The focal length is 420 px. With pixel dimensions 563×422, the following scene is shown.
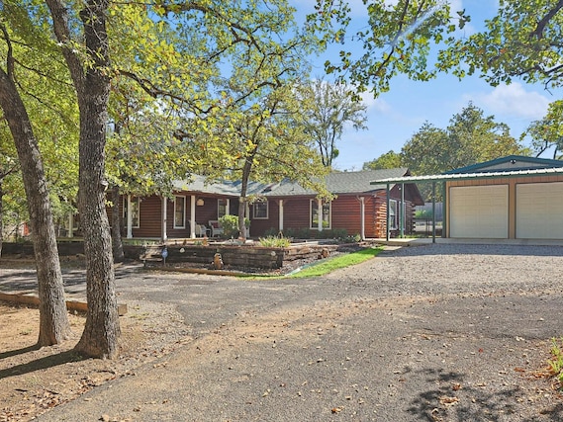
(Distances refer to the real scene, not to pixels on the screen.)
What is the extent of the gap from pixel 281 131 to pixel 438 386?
1046 centimetres

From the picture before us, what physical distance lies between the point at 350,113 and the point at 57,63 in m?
37.9

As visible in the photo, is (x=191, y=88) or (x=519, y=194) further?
(x=519, y=194)

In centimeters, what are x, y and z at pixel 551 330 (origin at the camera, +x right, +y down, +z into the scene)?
(332, 147, 512)

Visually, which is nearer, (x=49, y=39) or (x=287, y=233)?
(x=49, y=39)

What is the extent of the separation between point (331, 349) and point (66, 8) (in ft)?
17.6

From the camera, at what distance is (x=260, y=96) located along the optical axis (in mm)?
14683

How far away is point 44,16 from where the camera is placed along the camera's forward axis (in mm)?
6326

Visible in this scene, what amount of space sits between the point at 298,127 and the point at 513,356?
13.5 m

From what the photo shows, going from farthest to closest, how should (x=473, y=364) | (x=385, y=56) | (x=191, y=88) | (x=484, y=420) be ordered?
(x=191, y=88), (x=385, y=56), (x=473, y=364), (x=484, y=420)

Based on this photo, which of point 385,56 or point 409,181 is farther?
point 409,181

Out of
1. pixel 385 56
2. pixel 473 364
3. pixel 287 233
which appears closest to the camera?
pixel 473 364

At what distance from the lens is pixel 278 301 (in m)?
7.86

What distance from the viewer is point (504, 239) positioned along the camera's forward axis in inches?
702

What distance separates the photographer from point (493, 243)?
1670cm

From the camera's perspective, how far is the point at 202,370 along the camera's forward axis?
4.46 metres

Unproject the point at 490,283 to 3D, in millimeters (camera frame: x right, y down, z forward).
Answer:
(4623, 1600, 9226)

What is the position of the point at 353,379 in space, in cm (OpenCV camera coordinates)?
(69, 161, 398)

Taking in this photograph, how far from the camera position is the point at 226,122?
5.93 m

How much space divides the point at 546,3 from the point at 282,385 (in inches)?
193

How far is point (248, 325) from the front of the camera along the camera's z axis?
618 cm

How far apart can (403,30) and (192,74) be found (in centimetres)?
301

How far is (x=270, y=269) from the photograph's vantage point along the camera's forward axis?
12556 millimetres
